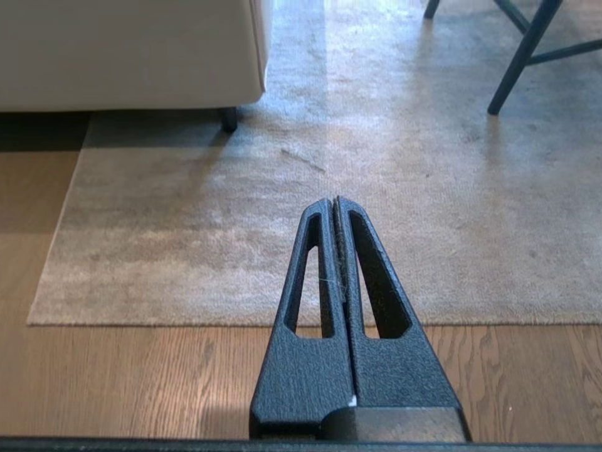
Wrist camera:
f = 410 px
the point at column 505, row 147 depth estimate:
35.2in
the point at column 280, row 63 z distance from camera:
40.4in
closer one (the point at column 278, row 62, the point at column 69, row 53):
the point at column 69, row 53
